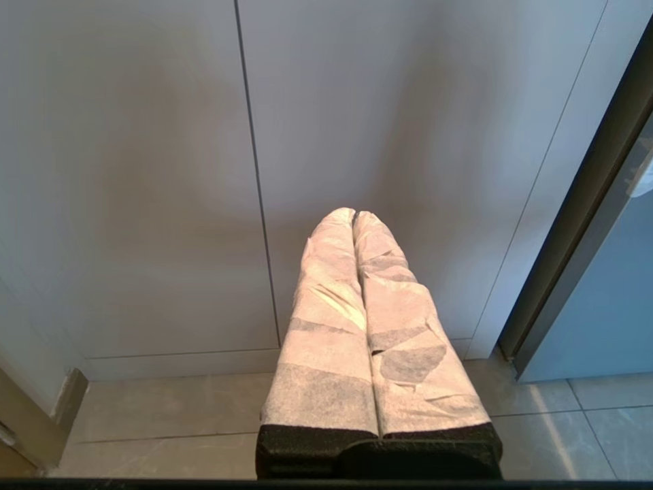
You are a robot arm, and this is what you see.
What's the depth to the beige cabinet doors @ 149,170?
(A) 15.0 inches (B) 49.0 inches (C) 27.1 inches (D) 8.3 inches
C
How much distance separates the camera from the point at 145,420?
(A) 7.0 inches (B) 41.5 inches (C) 22.9 inches (D) 12.7 inches
B
Is the point at 487,340 more than 86 inches from where the picture was taken?
(A) No (B) Yes
A
Can you tell if the point at 39,160 is more than 62 inches away from the camera?
(A) Yes (B) No
B
Estimate depth: the point at 156,40.
(A) 15.0 inches (B) 21.9 inches
B
